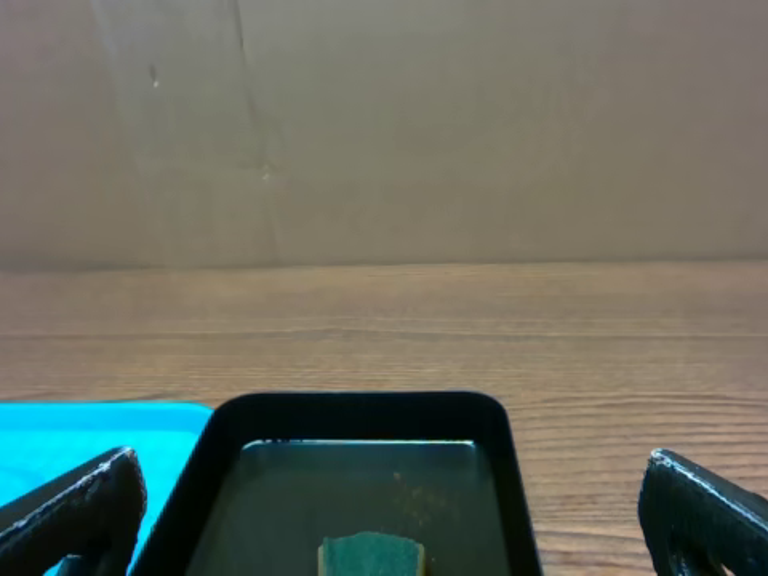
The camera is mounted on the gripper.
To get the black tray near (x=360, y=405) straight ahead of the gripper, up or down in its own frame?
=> Down.
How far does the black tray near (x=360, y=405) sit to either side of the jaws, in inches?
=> 0.8 inches left.
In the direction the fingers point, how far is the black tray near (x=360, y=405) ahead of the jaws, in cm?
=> 21.0 centimetres.
